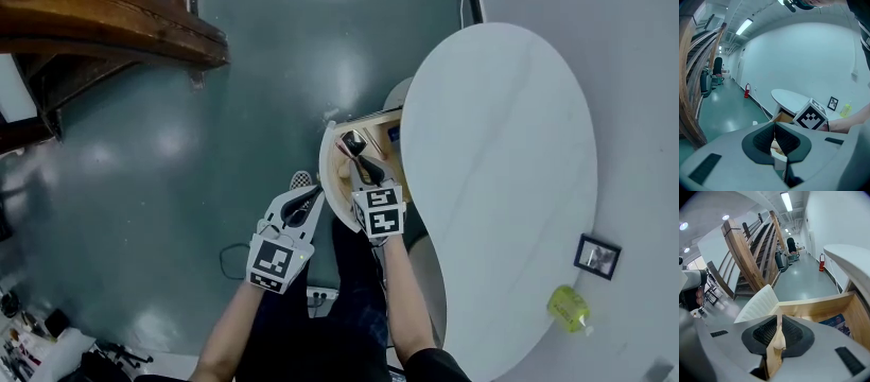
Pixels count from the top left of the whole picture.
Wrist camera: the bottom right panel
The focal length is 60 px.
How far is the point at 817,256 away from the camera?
5.416 feet

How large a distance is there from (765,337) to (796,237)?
6039mm

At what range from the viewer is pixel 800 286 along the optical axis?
3.790ft

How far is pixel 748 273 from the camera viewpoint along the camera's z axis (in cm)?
65.8

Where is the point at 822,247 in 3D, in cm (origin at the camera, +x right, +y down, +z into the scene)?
(129.4, -110.5, 104.7)

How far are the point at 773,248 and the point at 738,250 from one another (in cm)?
130.5

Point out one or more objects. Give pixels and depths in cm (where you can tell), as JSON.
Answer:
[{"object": "drawer", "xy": [819, 306], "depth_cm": 14.0}, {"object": "blue printed packet", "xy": [837, 322]}]

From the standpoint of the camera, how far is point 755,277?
2.295ft

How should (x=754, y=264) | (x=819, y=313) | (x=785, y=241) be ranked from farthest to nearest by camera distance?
(x=785, y=241), (x=754, y=264), (x=819, y=313)

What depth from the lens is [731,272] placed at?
169.1 centimetres

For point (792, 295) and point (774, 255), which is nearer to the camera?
point (792, 295)

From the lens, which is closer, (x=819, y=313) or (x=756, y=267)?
(x=819, y=313)

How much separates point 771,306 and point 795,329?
11.8 cm

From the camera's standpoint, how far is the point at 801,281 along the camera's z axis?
4.244ft

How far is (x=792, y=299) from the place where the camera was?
987 millimetres

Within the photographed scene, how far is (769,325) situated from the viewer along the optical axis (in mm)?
82

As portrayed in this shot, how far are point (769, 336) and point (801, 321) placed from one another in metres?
0.06

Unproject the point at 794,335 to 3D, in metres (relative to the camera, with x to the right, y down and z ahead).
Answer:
(0.027, 0.072, 0.064)
